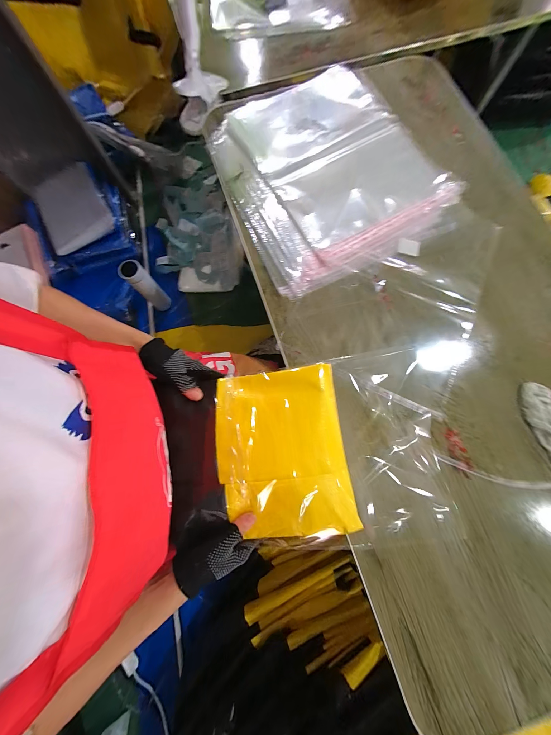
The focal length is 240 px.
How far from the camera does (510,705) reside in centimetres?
31.6

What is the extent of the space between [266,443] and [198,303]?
77.9 cm

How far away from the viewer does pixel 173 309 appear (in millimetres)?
960

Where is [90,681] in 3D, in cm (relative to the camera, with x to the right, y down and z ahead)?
(-19.7, 33.5, 25.7)

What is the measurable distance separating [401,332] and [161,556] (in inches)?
19.28

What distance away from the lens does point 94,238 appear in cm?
82.9

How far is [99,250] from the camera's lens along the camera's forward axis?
2.808 feet

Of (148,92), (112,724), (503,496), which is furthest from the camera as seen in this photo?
(148,92)

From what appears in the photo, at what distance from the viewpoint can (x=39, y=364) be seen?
0.182 meters

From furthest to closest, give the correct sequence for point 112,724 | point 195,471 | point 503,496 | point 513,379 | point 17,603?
point 112,724 > point 513,379 > point 503,496 > point 195,471 > point 17,603

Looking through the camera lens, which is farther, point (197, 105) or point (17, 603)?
point (197, 105)

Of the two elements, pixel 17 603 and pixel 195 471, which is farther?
pixel 195 471

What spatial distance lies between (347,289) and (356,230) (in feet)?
0.421

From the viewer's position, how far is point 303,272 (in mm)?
452

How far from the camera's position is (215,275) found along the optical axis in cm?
97.1

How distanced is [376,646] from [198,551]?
46.9 centimetres

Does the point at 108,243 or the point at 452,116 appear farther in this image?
the point at 108,243

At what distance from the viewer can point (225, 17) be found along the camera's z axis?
0.645 meters

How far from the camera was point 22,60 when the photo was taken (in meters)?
0.675

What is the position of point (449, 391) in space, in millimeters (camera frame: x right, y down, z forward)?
(294, 40, 408)

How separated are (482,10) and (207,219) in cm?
96.3

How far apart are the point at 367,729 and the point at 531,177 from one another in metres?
1.785

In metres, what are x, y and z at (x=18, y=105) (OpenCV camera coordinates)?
(-0.848, -0.861, 0.792)
